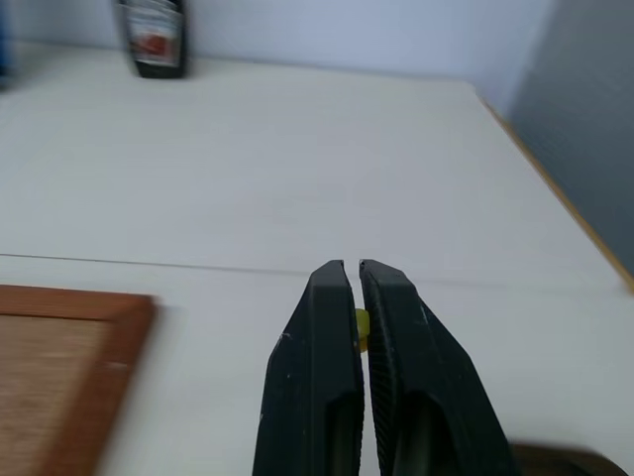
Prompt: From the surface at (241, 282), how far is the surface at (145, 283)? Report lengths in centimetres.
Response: 5.5 cm

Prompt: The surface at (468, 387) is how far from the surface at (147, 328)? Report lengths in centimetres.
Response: 17.9 cm

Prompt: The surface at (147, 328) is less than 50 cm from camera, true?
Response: yes

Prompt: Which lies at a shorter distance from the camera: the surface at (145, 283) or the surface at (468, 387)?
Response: the surface at (468, 387)

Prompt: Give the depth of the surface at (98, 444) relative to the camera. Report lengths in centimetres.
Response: 15.5 cm

